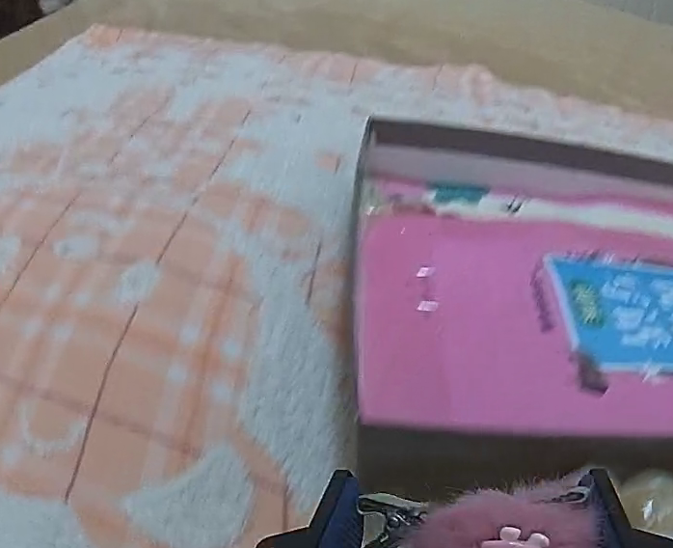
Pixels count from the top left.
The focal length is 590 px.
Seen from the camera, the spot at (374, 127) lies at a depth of 0.341 meters.
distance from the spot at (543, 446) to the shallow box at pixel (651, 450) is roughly 0.037 meters
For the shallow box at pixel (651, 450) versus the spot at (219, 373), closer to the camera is the shallow box at pixel (651, 450).
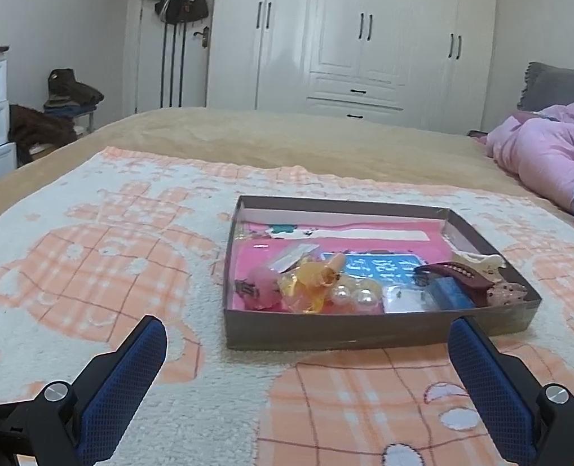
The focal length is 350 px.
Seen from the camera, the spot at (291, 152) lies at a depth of 0.845 meters.
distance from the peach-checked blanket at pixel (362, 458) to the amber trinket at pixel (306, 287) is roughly 0.149 meters
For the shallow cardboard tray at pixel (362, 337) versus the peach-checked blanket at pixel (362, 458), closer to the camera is the peach-checked blanket.
